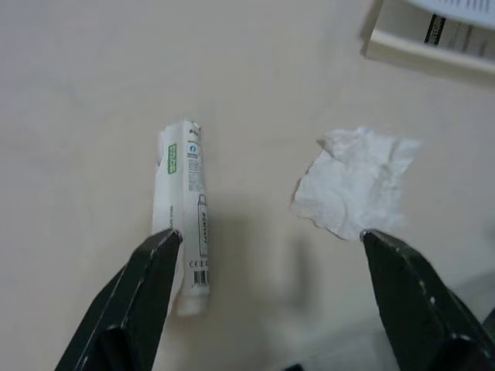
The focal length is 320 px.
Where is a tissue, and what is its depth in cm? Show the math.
Position in the image: (349, 189)
Opposite edges: (308, 171), (400, 195)
Size in the image = √((400 - 308)² + (195 - 171)²) = 95 px
Actual size ≈ 7.7 cm
Depth = focal length × actual size / size in the image = 320 × 7.7 / 95 = 25.9 cm
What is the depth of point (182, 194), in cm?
25.1
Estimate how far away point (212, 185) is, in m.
0.276
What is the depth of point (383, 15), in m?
0.290
